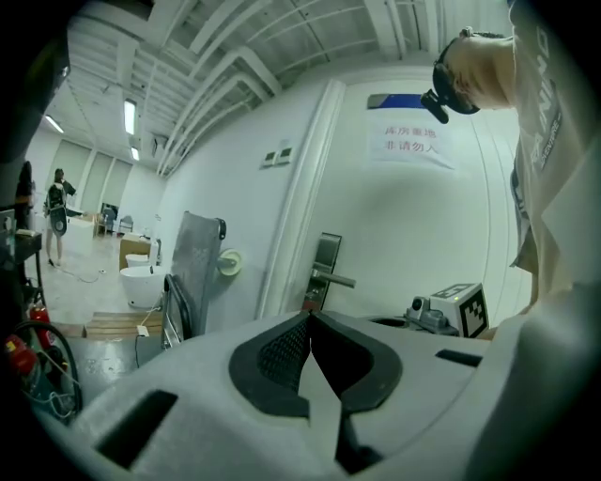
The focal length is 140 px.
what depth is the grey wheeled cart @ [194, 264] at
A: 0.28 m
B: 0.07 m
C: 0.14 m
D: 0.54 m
D
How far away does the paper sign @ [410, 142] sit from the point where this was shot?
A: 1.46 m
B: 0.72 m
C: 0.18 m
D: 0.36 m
D
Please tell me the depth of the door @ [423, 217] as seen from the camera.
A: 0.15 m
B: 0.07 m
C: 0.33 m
C
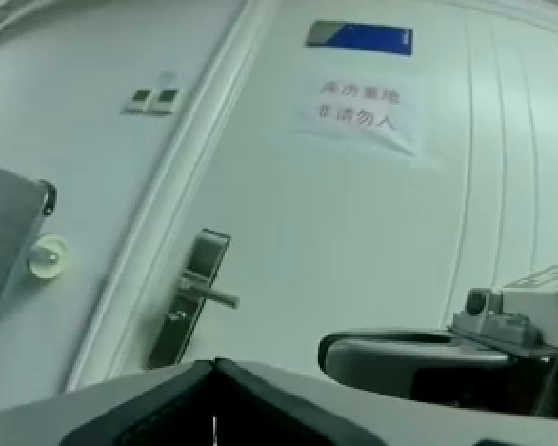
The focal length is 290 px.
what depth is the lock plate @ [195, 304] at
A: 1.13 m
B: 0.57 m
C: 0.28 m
B
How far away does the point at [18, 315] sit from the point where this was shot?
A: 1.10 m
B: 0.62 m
B
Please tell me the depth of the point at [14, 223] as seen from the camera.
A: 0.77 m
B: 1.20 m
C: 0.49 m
C
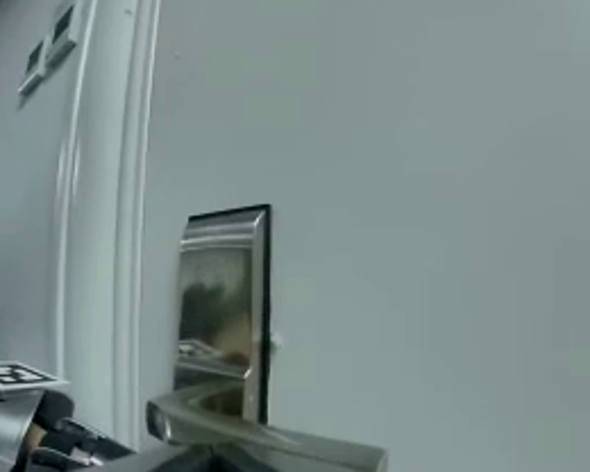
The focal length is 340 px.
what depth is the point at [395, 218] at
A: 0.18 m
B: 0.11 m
A
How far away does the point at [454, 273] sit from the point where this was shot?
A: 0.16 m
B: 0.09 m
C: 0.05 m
A
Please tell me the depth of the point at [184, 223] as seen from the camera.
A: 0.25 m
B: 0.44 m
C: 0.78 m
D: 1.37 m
A
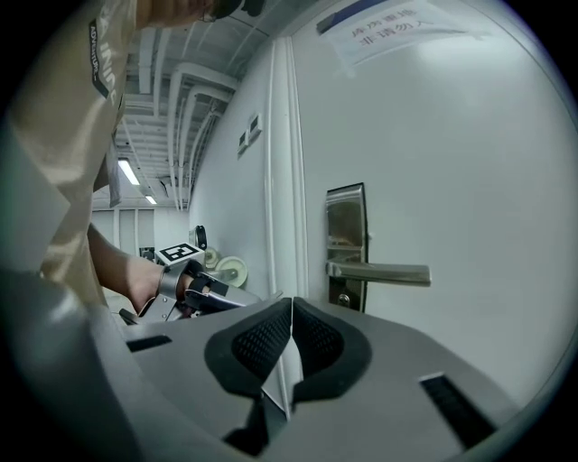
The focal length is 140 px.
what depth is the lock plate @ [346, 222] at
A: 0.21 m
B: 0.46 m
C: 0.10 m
A
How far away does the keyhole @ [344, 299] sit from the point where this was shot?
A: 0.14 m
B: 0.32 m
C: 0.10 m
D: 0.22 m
D
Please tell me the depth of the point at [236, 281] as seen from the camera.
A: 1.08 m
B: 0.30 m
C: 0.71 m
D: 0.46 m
D
